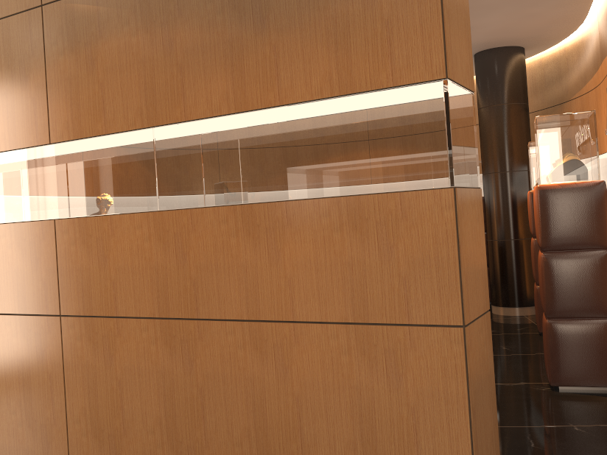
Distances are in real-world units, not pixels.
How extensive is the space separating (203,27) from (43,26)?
1.08 meters

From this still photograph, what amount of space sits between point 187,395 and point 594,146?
3371 mm

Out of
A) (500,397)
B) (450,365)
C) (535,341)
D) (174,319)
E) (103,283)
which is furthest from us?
(535,341)

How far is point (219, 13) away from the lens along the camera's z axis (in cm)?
289

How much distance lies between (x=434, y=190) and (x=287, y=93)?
75 centimetres

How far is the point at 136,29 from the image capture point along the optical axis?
3.12 metres

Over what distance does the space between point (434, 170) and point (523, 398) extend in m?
2.84

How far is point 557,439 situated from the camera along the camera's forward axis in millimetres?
3856

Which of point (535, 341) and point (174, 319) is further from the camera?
point (535, 341)

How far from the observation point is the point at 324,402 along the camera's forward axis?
8.94 ft

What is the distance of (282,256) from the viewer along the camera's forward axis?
2.79 m

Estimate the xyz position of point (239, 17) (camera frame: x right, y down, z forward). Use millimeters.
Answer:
(-280, -924, 2838)

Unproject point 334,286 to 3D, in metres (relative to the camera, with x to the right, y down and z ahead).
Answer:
(0.12, 0.24, 2.68)

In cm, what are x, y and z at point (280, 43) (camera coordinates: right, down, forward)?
(-10, -78, 275)

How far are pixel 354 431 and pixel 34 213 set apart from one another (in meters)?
2.09

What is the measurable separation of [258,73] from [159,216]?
0.84 m

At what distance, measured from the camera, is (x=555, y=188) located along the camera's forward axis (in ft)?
15.6

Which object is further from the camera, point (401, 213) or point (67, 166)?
point (67, 166)

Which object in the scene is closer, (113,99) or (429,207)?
(429,207)

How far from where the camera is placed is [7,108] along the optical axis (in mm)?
3589

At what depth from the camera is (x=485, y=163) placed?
8301 millimetres

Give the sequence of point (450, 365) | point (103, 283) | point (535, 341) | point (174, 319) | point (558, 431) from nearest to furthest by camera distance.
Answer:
1. point (450, 365)
2. point (174, 319)
3. point (103, 283)
4. point (558, 431)
5. point (535, 341)

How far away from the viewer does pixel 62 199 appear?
342 centimetres
